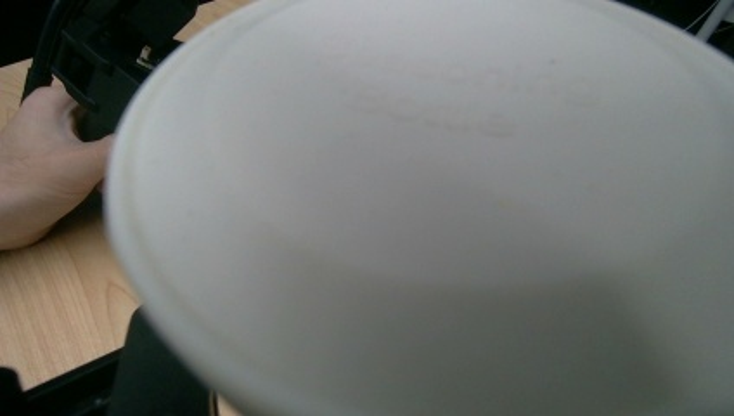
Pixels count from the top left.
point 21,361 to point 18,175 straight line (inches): 3.5
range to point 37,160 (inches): 7.3
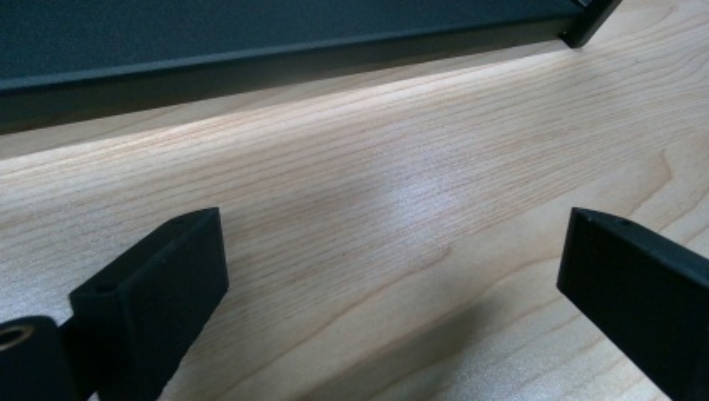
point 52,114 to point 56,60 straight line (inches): 0.6
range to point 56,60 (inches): 3.9
